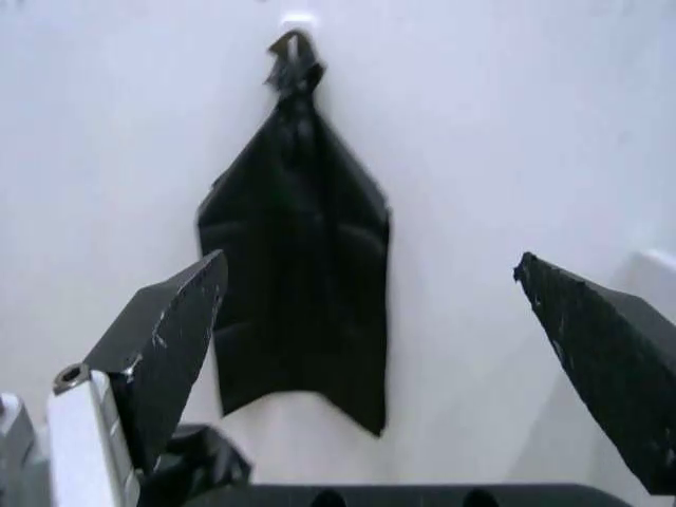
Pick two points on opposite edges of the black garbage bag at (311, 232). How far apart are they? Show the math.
Real span ~ 26.9 cm
Opposite edges: (198, 230), (388, 234)
Span in the image = sqrt((388 - 198)**2 + (234 - 230)**2) = 190 px
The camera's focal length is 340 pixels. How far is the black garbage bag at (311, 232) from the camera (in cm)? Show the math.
Distance = focal length * real span / span in the image = 340 * 26.9 / 190 = 48.1 cm
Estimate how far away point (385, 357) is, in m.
0.478
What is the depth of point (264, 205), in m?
0.503
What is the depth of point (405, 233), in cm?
52.1
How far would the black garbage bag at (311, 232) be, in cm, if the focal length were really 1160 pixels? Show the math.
Distance = focal length * real span / span in the image = 1160 * 26.9 / 190 = 164.2 cm
